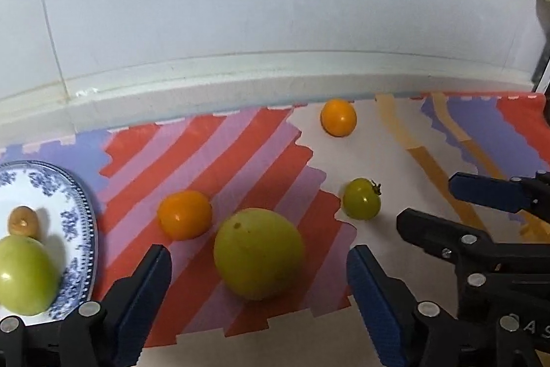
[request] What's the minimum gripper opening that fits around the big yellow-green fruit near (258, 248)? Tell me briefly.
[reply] Close to 4.7 centimetres.
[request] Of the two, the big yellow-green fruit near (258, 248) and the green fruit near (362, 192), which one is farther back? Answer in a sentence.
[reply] My answer is the green fruit.
